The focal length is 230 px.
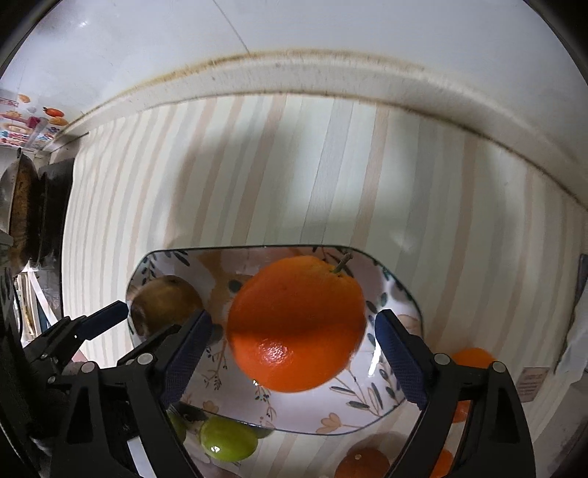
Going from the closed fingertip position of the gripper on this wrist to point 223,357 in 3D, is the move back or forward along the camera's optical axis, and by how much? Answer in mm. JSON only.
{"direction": "forward", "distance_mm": 46}

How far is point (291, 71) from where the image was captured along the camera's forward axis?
0.142m

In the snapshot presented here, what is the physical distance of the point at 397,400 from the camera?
0.124m

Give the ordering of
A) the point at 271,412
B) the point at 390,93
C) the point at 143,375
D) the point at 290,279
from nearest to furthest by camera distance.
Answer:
the point at 143,375 → the point at 290,279 → the point at 390,93 → the point at 271,412

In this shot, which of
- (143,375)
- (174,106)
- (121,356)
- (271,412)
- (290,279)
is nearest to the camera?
(143,375)

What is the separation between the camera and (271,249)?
14.8 centimetres

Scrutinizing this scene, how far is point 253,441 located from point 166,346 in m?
0.168

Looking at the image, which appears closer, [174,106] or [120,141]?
[174,106]

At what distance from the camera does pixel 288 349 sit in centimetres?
9.2

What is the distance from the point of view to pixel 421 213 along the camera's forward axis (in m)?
0.145

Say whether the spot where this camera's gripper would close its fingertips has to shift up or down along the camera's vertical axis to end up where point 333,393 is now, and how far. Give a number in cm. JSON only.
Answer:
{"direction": "down", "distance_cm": 7.6}

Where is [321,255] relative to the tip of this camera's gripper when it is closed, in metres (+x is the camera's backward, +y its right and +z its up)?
(-0.010, 0.017, 0.033)

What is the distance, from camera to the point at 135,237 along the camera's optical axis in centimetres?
21.6

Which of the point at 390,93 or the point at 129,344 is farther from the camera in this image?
the point at 129,344

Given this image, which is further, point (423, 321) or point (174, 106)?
point (174, 106)

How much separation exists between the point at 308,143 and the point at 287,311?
0.133 meters

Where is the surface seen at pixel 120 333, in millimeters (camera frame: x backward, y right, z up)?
(-227, -230, -112)

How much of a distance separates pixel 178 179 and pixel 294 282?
174 millimetres

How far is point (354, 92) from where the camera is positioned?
0.151 metres

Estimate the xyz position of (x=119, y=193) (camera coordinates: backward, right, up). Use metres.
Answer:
(-0.229, -0.226, 0.074)

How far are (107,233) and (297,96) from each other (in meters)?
0.287

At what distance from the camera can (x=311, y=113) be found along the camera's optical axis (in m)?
0.166

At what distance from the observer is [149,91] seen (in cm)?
17.8

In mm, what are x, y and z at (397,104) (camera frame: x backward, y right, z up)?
(-146, 89, 121)

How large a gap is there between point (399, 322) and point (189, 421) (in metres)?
0.267

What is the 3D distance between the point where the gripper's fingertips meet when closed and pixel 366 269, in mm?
50

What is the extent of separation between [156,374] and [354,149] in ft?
0.598
